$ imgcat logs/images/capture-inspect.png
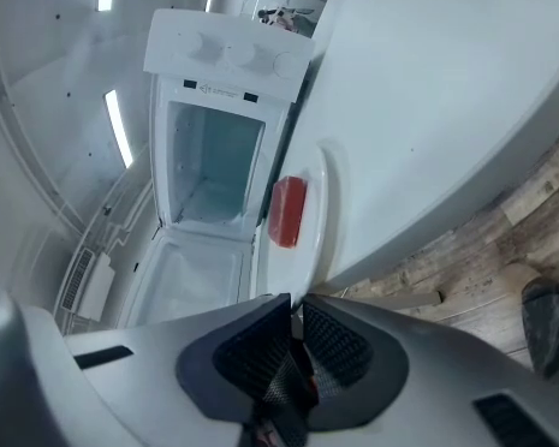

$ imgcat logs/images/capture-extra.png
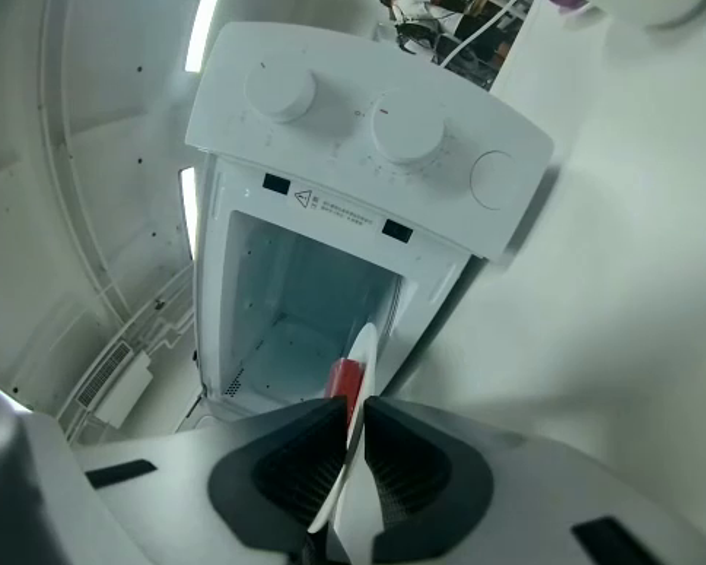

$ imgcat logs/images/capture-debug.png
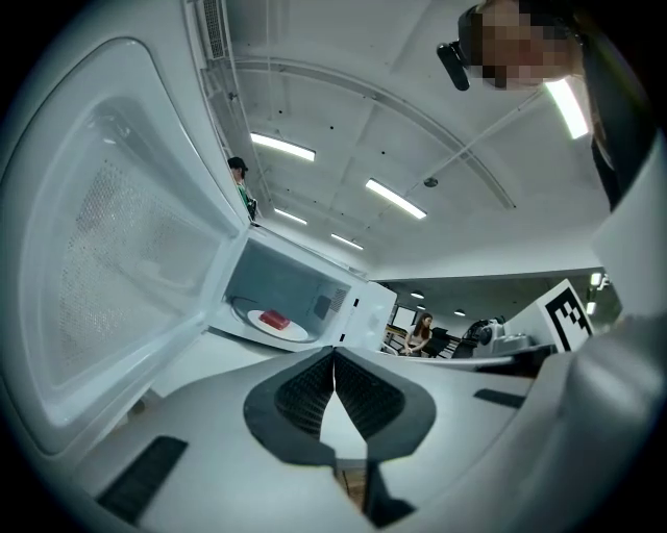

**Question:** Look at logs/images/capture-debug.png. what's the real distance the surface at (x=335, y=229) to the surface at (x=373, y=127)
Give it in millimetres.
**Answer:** 4114 mm.

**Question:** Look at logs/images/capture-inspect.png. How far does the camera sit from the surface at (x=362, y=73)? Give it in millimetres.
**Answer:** 98 mm.

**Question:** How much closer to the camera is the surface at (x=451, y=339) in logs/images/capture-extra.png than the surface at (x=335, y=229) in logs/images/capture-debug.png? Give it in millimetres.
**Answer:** 5907 mm.

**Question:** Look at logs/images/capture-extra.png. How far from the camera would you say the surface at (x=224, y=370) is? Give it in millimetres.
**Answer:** 271 mm.

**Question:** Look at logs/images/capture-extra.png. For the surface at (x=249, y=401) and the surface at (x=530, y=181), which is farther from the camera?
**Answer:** The surface at (x=249, y=401).

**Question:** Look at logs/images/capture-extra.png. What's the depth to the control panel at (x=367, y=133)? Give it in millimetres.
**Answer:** 113 mm.

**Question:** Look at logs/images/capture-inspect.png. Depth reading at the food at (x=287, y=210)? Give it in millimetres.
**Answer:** 165 mm.

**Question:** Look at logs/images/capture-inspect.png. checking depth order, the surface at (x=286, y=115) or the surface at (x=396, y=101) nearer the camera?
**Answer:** The surface at (x=396, y=101).

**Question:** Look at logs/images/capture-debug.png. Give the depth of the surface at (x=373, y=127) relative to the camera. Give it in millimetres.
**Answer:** 2154 mm.

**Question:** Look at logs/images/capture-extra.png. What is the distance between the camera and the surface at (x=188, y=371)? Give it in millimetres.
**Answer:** 2622 mm.

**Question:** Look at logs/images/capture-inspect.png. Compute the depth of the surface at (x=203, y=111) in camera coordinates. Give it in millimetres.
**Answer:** 438 mm.

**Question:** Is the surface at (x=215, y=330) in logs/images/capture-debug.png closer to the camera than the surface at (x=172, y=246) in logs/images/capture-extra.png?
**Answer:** Yes.

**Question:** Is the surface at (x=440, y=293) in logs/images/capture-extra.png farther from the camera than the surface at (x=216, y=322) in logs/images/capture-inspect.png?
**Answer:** Yes.

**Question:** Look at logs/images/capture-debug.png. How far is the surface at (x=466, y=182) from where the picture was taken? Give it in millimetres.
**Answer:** 2178 mm.

